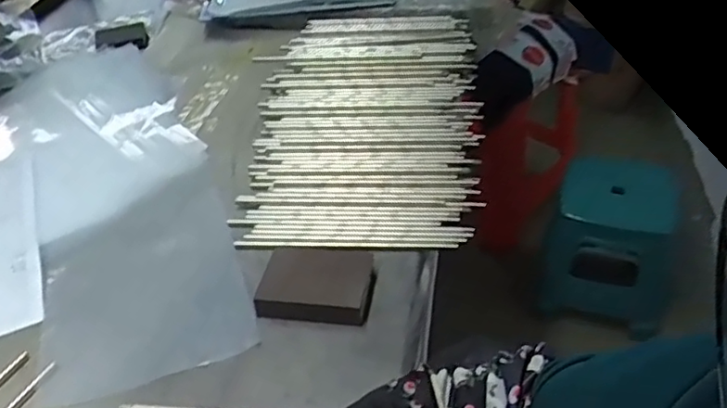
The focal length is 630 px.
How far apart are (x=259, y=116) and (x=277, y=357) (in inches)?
15.17

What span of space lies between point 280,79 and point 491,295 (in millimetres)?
802

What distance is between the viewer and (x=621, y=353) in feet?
1.033

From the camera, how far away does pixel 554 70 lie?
1.666 meters

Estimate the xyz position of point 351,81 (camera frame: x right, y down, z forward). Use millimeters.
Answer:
(-16, -165, 843)

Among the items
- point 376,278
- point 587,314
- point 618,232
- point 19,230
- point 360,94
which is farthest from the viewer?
point 587,314

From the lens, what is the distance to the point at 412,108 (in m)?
0.796

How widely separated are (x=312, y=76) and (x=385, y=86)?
0.104m

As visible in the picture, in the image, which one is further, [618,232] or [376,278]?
[618,232]

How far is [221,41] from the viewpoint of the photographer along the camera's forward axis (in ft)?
3.496

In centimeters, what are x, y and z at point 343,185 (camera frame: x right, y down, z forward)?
(-2.3, -2.0, 71.2)

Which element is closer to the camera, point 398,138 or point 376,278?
point 376,278

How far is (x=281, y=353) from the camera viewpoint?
0.535 m

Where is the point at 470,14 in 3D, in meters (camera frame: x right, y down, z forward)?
(0.176, -0.312, 1.035)

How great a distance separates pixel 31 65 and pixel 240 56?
1.116 feet

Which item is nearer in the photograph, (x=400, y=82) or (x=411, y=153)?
(x=411, y=153)

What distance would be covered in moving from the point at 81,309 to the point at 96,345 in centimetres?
5.2

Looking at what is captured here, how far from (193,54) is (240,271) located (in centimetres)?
58.3

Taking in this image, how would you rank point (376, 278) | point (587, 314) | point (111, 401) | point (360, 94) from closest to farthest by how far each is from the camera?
point (111, 401)
point (376, 278)
point (360, 94)
point (587, 314)

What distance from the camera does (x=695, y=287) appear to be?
1.426 m

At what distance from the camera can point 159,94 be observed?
36.51 inches

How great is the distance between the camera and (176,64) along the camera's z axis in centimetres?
110.1

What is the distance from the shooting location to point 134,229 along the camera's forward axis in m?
0.669
